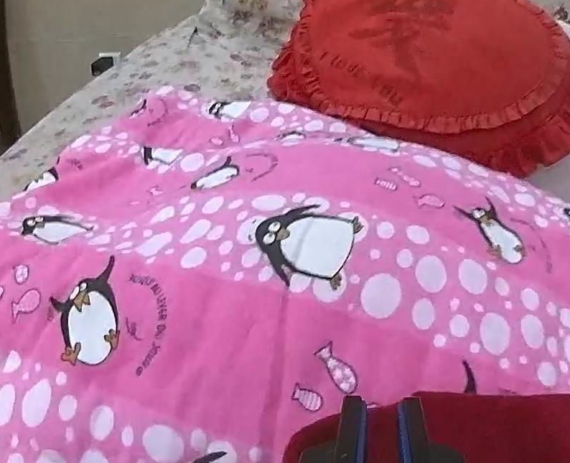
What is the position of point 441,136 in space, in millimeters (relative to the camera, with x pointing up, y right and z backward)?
(115, 175, -481)

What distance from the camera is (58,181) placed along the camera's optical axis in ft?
1.115

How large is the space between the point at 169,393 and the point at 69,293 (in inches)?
3.16

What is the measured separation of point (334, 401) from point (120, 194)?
24.5 centimetres

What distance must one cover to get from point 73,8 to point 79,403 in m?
1.353

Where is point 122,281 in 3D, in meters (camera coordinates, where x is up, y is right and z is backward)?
(-0.022, -0.083, -0.213)

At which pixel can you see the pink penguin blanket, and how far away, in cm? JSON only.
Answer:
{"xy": [212, 298], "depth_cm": 20.5}

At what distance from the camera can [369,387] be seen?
0.591 ft

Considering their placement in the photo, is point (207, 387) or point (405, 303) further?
point (405, 303)

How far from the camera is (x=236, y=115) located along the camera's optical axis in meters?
0.477

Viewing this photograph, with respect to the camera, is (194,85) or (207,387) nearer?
(207,387)

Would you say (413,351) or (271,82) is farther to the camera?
(271,82)

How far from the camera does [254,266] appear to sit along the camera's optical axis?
216 millimetres

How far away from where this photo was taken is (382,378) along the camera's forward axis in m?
0.183

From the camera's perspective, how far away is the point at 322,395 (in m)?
0.177

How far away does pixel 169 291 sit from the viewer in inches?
8.19

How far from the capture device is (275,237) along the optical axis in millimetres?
226

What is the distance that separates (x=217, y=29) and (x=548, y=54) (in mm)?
544
